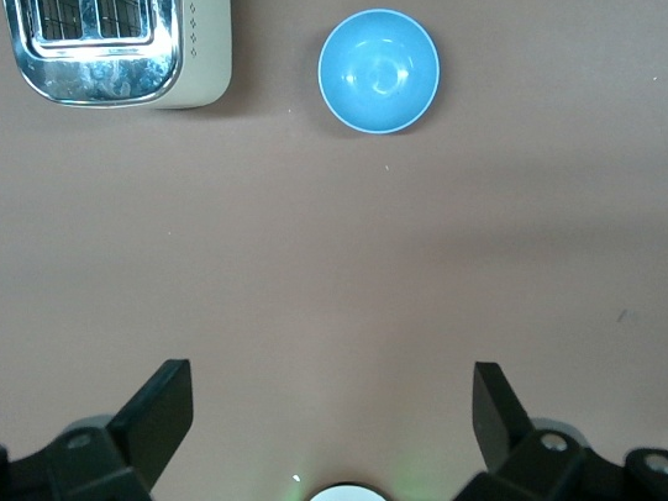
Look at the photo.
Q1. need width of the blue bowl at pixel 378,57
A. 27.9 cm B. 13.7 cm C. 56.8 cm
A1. B

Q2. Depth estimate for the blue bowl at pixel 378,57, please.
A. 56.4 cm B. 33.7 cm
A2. A

